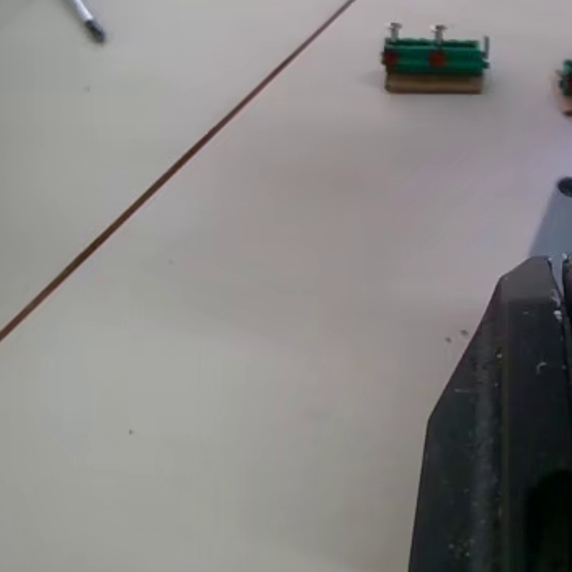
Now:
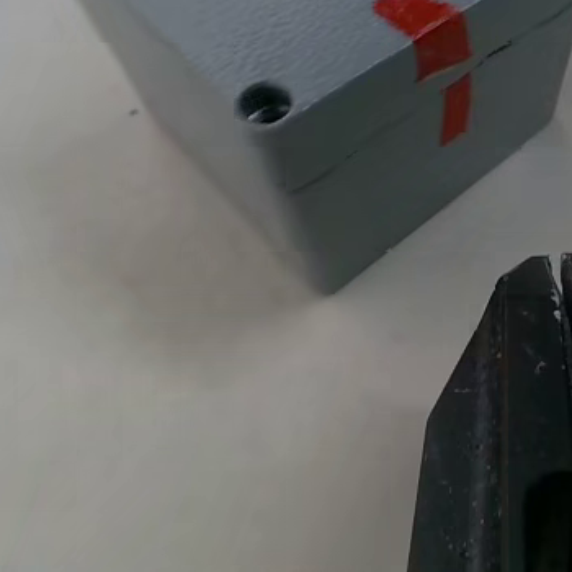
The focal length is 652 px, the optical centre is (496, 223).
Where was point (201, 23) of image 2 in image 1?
hidden
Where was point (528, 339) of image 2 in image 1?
on the gripper
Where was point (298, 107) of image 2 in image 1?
out of view
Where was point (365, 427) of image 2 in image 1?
out of view
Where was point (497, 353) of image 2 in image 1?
on the gripper
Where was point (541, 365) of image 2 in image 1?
on the gripper
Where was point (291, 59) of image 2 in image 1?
out of view
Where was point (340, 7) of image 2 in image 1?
out of view
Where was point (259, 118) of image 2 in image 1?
out of view
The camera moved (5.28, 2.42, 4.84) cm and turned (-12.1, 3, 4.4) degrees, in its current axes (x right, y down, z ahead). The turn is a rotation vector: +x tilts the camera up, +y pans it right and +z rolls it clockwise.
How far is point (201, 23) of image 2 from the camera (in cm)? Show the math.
Same point in image 1: hidden, so can't triangulate
Estimated depth ≈ 10.4 cm
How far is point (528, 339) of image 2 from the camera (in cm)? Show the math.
Same point in image 1: it moves with the camera, so can't triangulate
Estimated depth ≈ 7.1 cm
